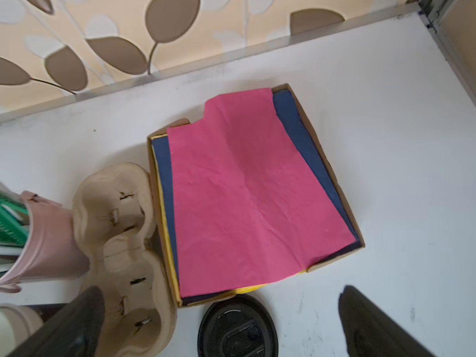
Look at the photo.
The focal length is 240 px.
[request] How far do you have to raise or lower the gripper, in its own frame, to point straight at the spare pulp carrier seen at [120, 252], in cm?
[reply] 12 cm down
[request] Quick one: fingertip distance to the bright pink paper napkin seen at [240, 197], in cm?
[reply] 19 cm
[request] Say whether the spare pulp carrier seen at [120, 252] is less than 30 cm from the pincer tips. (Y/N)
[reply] Y
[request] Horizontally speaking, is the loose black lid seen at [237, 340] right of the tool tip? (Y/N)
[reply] Y
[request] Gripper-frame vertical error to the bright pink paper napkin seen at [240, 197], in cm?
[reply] 7 cm down
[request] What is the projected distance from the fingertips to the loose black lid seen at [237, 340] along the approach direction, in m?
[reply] 0.09 m
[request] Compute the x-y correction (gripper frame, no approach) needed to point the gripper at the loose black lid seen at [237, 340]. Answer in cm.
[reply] 2 cm right and 19 cm down
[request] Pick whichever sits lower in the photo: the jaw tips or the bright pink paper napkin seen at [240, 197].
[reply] the jaw tips
